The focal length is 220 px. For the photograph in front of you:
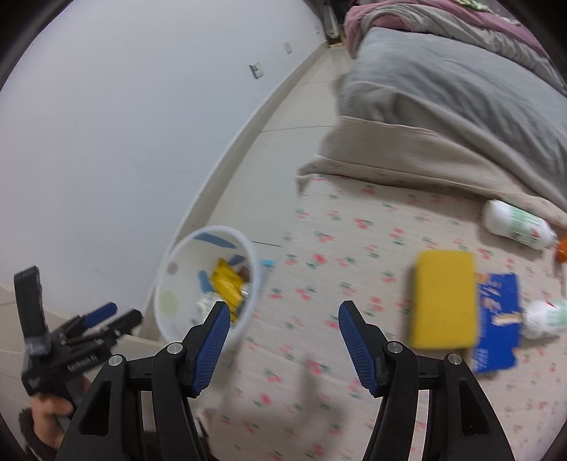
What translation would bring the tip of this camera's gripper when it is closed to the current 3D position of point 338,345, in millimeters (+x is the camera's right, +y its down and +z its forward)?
(48, 51, 53)

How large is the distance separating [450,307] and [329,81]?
1.414m

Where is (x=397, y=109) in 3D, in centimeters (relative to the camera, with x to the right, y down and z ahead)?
(11.0, -13.7, 16.1)

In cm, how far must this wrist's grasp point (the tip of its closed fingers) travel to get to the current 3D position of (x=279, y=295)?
9.3

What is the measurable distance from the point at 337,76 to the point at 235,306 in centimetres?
145.6

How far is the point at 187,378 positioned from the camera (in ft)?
0.197

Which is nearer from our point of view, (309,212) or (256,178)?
(309,212)

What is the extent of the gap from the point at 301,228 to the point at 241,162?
755 millimetres

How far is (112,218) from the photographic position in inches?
18.25

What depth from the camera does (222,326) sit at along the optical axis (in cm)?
9.8

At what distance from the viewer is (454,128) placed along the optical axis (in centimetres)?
14.4

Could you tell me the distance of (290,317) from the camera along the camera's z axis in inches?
8.18

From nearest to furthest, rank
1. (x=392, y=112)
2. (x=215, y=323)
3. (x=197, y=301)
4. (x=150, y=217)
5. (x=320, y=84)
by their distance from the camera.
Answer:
(x=215, y=323)
(x=392, y=112)
(x=197, y=301)
(x=150, y=217)
(x=320, y=84)

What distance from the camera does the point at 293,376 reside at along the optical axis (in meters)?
0.181

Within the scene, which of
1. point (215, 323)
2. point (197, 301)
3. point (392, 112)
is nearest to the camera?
point (215, 323)

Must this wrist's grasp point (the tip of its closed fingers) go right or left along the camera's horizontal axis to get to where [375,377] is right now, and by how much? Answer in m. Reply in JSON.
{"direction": "right", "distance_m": 0.030}

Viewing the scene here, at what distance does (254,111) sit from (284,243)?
93.3cm

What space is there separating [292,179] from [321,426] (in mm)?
707

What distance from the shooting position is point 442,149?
16.1 cm

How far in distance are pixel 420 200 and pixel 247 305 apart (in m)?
0.228

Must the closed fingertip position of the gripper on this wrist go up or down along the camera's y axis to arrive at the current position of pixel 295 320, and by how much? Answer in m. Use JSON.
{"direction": "down", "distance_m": 0.032}

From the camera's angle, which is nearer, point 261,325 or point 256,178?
point 261,325

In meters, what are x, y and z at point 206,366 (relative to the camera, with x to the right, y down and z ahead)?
(-0.031, 0.046, 0.073)

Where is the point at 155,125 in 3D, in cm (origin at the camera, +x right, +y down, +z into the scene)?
(-39.6, -38.0, 50.5)

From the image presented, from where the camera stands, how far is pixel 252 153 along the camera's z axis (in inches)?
34.83

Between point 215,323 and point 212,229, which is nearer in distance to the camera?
point 215,323

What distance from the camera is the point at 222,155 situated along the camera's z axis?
79.1cm
